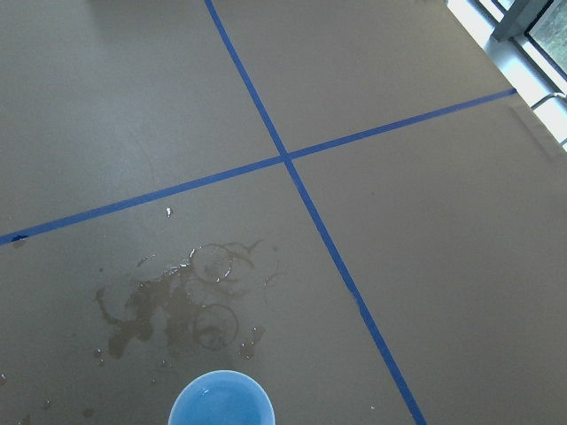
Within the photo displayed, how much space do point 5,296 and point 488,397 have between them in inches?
19.22

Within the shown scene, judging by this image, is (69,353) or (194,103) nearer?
(69,353)

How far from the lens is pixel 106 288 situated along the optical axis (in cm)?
40.7

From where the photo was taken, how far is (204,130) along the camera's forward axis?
51.2cm

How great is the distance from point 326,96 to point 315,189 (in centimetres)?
15.5

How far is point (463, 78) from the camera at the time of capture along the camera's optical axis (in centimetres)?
63.1

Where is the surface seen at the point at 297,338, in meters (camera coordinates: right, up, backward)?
(0.014, -0.129, -0.414)

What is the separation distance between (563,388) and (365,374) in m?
0.220

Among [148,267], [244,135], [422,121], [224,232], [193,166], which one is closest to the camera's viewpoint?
[148,267]

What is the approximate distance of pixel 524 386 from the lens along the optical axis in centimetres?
42.7

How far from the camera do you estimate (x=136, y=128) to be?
0.499 m

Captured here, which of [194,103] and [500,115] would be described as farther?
[500,115]

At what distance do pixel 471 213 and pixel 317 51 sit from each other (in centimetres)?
31.9

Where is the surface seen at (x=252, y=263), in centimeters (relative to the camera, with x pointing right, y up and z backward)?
(-3.4, -5.7, -44.3)

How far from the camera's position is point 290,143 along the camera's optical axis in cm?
52.4

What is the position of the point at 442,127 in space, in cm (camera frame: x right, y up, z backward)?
(22.4, 11.9, -57.8)

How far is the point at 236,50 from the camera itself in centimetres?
58.4

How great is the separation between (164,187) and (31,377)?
0.223 metres

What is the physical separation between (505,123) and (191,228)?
0.477 meters

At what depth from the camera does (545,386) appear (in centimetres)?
43.0

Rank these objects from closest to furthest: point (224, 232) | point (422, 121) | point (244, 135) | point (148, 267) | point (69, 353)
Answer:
point (69, 353) < point (148, 267) < point (224, 232) < point (244, 135) < point (422, 121)

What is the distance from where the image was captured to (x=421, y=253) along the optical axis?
0.480 m

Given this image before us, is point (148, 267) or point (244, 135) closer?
point (148, 267)
